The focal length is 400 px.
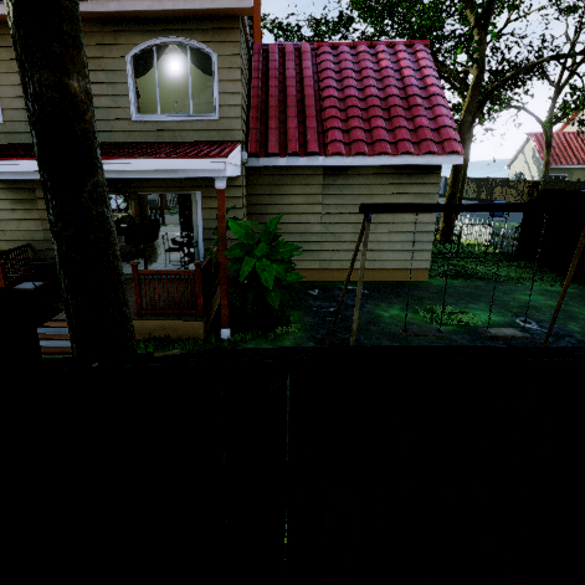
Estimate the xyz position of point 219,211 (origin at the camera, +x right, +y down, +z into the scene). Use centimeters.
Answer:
(-125, -136, 656)

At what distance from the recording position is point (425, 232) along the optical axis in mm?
10995

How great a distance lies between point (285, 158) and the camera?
9.77 m

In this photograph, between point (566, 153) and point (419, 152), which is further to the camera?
point (566, 153)

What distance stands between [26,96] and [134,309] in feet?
18.8

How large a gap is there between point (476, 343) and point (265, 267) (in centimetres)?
400

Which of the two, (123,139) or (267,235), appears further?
(123,139)

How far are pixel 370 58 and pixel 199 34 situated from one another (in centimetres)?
560

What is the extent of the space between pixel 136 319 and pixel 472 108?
13.9 m

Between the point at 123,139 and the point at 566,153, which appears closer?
the point at 123,139

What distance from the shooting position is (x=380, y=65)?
38.0 feet

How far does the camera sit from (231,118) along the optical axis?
8.86 metres

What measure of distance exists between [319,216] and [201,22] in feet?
16.9

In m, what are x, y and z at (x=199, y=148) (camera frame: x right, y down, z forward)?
(-1.82, -2.79, 7.51)

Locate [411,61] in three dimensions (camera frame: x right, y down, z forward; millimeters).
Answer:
(3371, -6670, 11817)

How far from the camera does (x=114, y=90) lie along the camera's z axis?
8.52 m

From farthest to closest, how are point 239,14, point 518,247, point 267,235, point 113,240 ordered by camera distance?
point 518,247 > point 239,14 > point 267,235 > point 113,240

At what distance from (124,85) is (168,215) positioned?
22.6 m

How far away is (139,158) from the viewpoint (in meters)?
6.01

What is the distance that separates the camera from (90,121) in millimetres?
2349

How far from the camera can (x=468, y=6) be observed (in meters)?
14.4

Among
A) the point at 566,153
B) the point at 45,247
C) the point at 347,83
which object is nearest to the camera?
the point at 45,247

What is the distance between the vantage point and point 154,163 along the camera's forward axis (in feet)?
19.8
